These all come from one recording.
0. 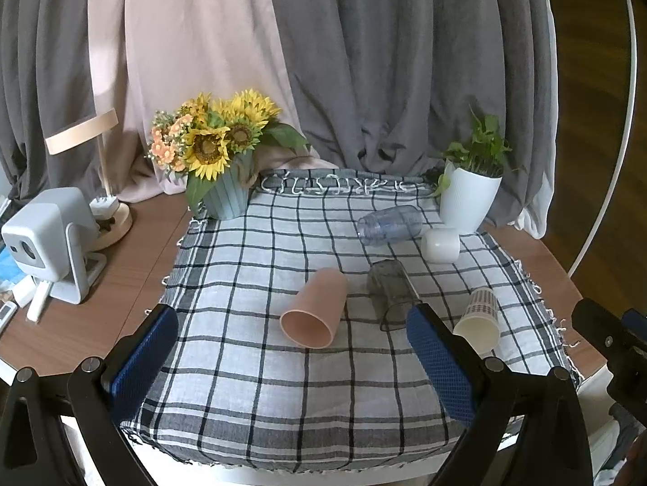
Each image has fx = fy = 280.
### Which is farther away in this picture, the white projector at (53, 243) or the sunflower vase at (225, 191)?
The sunflower vase.

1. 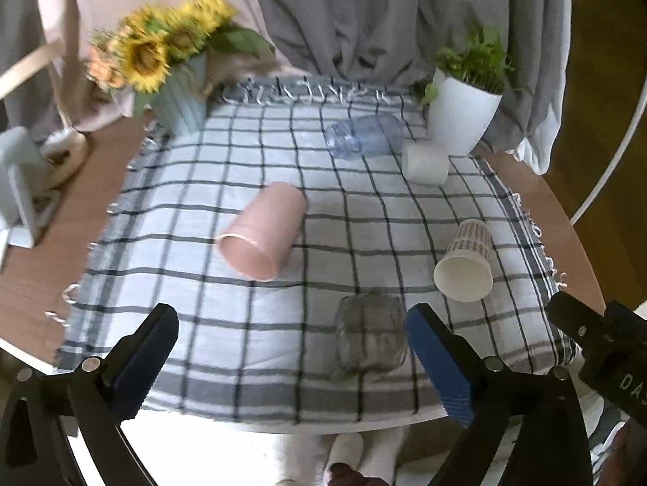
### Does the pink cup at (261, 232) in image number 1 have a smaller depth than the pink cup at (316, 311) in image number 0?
Yes.

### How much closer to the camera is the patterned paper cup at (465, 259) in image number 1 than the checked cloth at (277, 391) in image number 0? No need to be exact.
4 centimetres.

